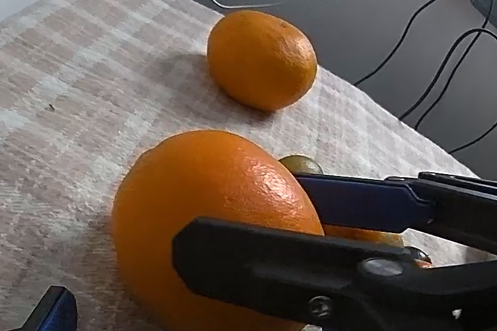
Camera-to-round orange located at (x=263, y=61) range? (Unit: cm)
22.2cm
Looking at the picture, what's the actual width of the round orange located at (x=263, y=61)? (Unit: cm)
7.2cm
